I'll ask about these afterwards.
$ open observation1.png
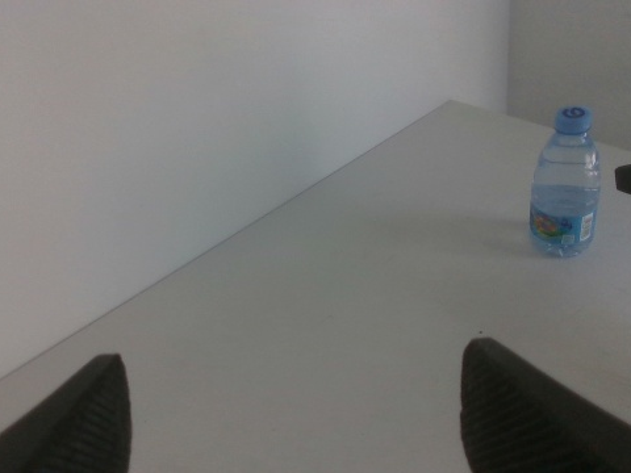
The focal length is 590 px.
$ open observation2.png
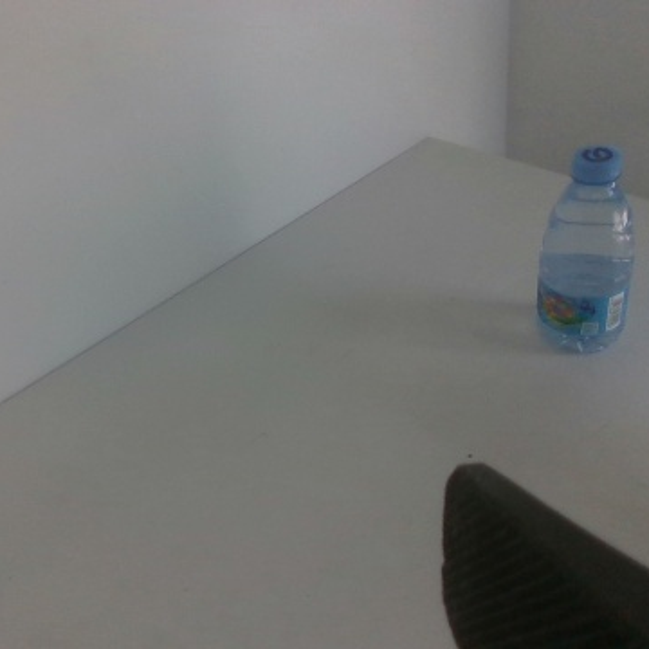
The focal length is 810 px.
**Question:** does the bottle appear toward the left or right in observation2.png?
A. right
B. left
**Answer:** A.

